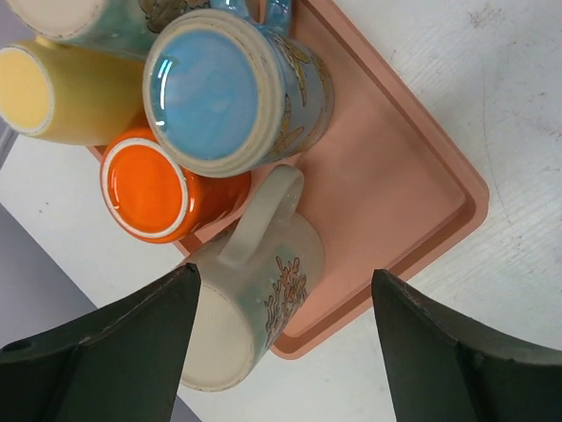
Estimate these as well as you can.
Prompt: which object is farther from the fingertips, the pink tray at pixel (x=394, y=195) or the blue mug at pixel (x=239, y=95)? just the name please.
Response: pink tray

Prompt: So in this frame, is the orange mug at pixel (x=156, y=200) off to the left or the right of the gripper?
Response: left

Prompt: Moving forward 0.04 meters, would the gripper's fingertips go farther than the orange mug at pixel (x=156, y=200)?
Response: no

